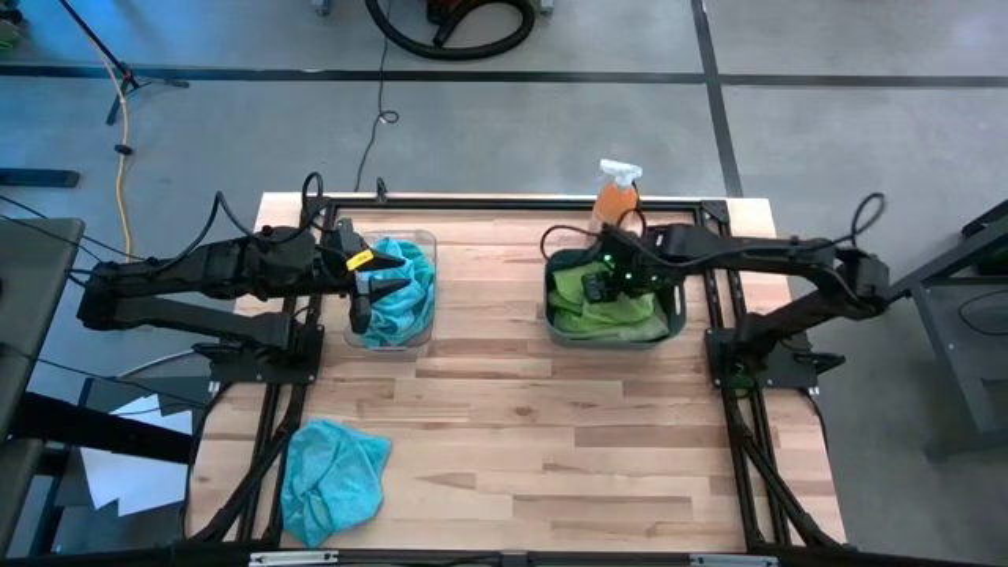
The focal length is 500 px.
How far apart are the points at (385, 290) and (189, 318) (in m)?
0.346
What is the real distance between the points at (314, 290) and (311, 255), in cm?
5.0
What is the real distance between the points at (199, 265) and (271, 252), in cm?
13.0
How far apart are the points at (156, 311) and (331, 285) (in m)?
0.319
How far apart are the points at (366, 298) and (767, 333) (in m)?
0.669
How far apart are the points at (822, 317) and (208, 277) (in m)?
0.879
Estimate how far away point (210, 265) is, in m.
0.663
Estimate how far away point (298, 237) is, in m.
0.641
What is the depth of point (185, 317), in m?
0.825
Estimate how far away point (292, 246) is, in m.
0.633
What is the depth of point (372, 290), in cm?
72.4
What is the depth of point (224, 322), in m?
0.865
